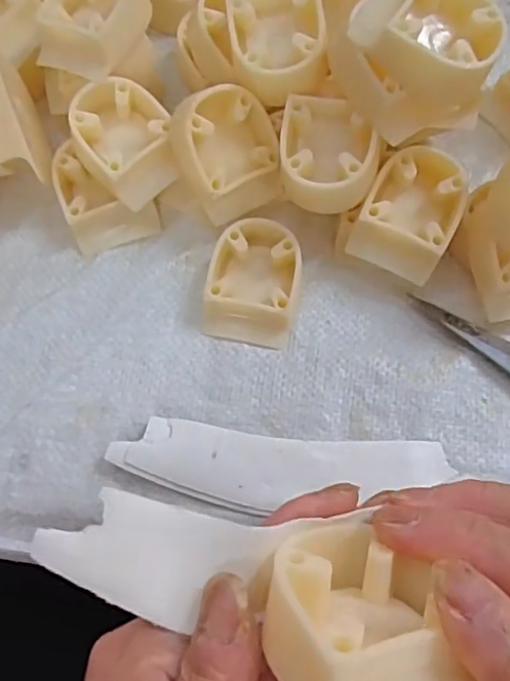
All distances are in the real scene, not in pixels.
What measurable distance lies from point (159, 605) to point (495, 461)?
7.50 inches

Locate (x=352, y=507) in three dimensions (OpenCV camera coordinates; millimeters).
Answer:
(28, 48, 172)

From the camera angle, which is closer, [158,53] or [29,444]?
[29,444]

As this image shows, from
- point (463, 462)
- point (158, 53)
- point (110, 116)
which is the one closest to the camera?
point (463, 462)

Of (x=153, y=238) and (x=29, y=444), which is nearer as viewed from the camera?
(x=29, y=444)

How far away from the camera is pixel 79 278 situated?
12.73 inches

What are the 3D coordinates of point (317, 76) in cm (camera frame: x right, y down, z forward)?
(3.1, -12.9, 29.8)

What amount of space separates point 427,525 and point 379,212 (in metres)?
0.180

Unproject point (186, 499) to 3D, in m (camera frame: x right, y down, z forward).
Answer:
(-0.032, 0.075, 0.283)

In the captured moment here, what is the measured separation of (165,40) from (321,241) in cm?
16.4

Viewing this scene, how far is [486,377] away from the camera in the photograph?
30.0 centimetres

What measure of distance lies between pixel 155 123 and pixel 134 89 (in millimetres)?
22

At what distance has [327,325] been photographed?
31.4cm

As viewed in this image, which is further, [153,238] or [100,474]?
[153,238]

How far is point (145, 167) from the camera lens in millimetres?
314

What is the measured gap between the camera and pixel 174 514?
0.159 m

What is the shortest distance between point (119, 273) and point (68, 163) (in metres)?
0.065

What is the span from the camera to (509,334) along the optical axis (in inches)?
12.19

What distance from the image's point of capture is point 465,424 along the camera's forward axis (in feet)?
0.964

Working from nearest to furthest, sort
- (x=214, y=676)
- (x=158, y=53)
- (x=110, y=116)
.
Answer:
(x=214, y=676) < (x=110, y=116) < (x=158, y=53)

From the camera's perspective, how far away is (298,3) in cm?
29.5

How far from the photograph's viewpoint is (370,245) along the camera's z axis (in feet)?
1.001

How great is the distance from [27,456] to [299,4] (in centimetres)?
25.4
